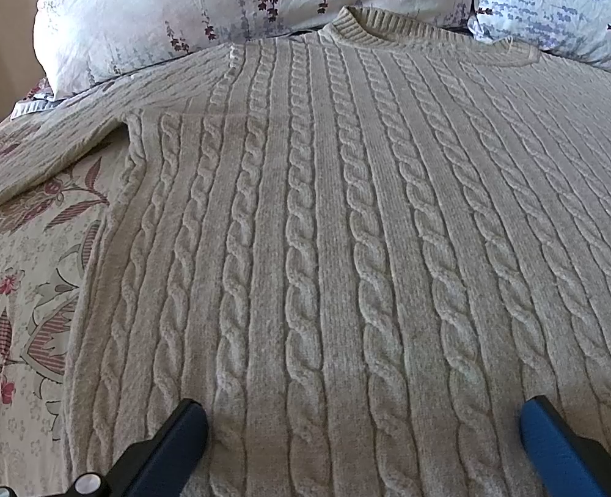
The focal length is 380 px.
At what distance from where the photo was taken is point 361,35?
1.098 ft

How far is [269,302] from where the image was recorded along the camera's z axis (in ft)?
0.433

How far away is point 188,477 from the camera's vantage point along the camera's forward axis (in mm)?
86

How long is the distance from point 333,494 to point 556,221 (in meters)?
0.146

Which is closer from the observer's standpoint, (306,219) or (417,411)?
(417,411)

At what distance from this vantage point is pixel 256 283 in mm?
138

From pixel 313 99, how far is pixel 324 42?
145 millimetres

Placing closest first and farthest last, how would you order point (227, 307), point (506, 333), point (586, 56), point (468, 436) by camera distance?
point (468, 436)
point (506, 333)
point (227, 307)
point (586, 56)

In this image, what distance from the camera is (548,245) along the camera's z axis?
0.443ft

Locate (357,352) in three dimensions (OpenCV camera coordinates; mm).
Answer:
(16, 32, 113)

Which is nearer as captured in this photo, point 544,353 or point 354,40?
point 544,353

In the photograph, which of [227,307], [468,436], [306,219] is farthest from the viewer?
[306,219]

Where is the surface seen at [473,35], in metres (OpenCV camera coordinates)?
(0.184, -0.263, 0.363)

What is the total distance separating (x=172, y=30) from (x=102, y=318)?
0.327m

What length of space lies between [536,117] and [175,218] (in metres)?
0.232

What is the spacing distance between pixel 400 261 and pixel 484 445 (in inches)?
2.84

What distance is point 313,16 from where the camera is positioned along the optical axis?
34.1 centimetres

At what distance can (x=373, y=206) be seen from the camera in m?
0.158

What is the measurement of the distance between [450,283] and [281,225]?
72mm

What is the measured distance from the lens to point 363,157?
18.5 centimetres

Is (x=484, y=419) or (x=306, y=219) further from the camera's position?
(x=306, y=219)

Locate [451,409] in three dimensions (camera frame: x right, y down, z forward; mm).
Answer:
(42, 47, 96)

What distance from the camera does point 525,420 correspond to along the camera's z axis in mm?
85
